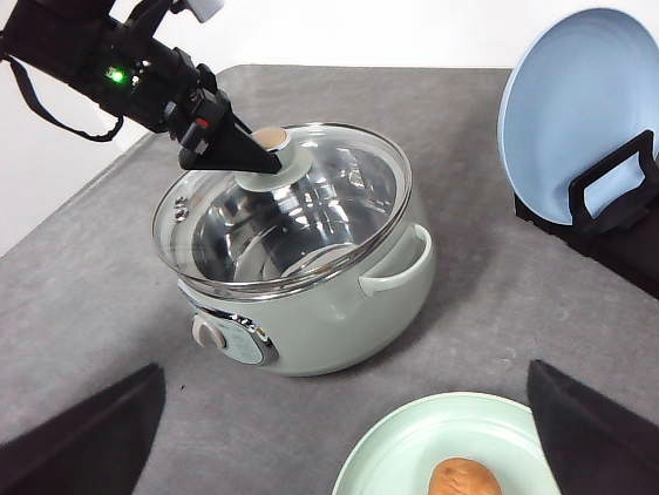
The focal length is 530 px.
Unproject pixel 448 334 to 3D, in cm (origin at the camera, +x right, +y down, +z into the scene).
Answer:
(11.4, 8.4, 50.4)

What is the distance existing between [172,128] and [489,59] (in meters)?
0.566

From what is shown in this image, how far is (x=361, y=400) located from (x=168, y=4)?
0.361m

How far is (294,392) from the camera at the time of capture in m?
0.513

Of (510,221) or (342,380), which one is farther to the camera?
(510,221)

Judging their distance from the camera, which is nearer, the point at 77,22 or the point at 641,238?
the point at 77,22

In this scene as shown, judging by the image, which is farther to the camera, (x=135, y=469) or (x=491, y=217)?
(x=491, y=217)

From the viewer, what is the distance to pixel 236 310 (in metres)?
0.441

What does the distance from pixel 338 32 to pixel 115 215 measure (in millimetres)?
483

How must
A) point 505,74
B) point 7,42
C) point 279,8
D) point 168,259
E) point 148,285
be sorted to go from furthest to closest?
point 279,8 > point 505,74 > point 148,285 > point 168,259 > point 7,42

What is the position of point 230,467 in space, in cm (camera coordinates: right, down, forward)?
(-8.9, 19.7, 48.0)

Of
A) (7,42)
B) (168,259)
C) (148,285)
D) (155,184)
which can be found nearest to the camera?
(7,42)

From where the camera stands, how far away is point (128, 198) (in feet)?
2.834

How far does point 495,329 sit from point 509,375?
5.0cm

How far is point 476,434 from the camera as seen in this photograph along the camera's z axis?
0.423m

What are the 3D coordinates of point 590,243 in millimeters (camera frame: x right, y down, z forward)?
(252, -4, 506)

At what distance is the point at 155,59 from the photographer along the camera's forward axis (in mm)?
396

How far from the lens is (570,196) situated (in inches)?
19.54

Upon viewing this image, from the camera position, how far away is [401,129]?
76.9 cm

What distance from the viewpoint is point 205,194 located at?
21.66 inches

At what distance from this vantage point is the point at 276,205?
57.8cm

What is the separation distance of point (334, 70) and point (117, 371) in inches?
24.82

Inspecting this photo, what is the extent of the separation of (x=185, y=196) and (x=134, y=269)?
0.770 ft
